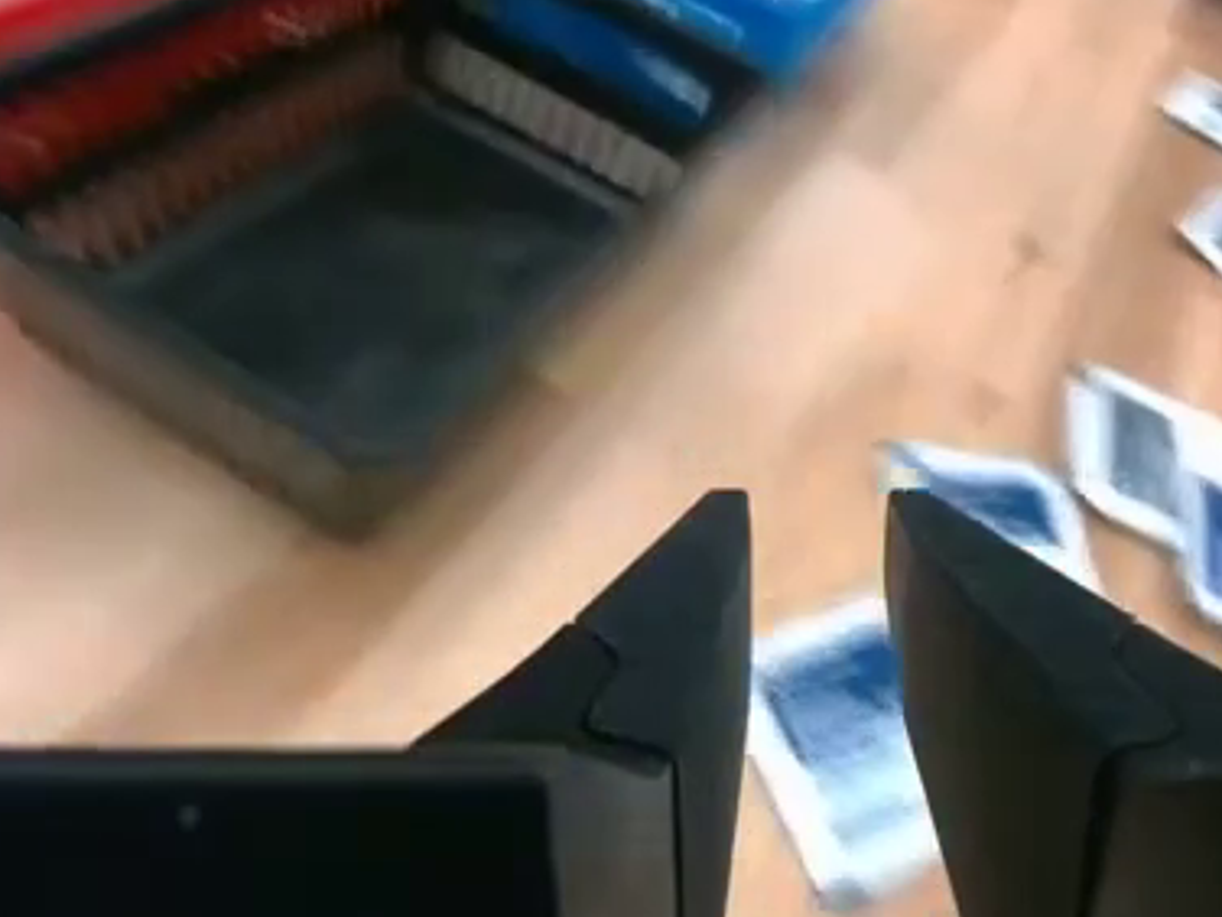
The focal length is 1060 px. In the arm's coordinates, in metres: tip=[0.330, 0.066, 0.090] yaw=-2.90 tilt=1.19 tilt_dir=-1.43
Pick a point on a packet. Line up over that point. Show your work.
Packet: pixel (827, 730)
Going straight down, the gripper lands at: (654, 896)
Gap right in the picture ≈ 0.032 m
Gap up in the picture ≈ 0.033 m
Picture right, in the arm's axes = (cos(yaw), sin(yaw)) = (cos(-2.90), sin(-2.90)) = (-0.971, -0.239)
Picture up, in the arm's axes = (-sin(yaw), cos(yaw)) = (0.239, -0.971)
Move = gap right × picture right + gap up × picture up = 0.032 × (-0.971, -0.239) + 0.033 × (0.239, -0.971) = (-0.023, -0.040) m
New position = tip + move = (0.330, 0.066) + (-0.023, -0.040) = (0.307, 0.026) m
Distance to move = √((-0.023)² + (-0.040)²) = 0.046 m
Lined up already (within 0.02 m)? 0.046 ≥ 0.02, so no
